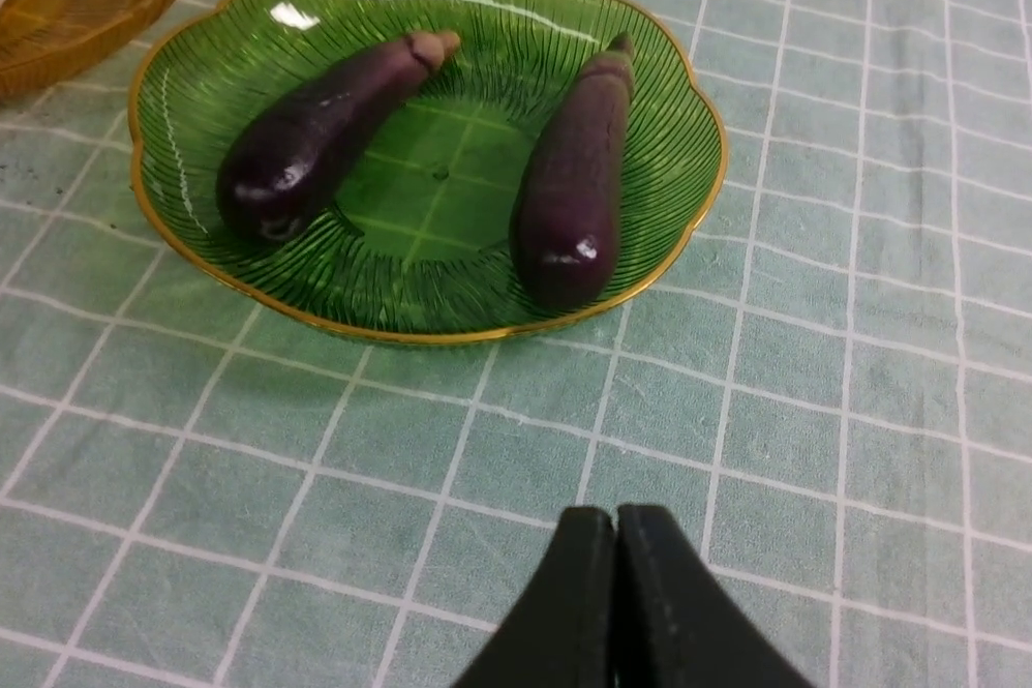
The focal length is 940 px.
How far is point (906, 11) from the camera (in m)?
0.56
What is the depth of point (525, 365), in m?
0.37
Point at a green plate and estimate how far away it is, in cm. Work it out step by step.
Location: (396, 272)
Opposite edges: (133, 167), (720, 124)
Size in the image = √((720 - 133)² + (167 - 124)²) = 589 px
Real size ≈ 24.5 cm
Distance from the camera = focal length · real size / size in the image = 940 · 24.5 / 589 = 39.1 cm
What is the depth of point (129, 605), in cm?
30.0
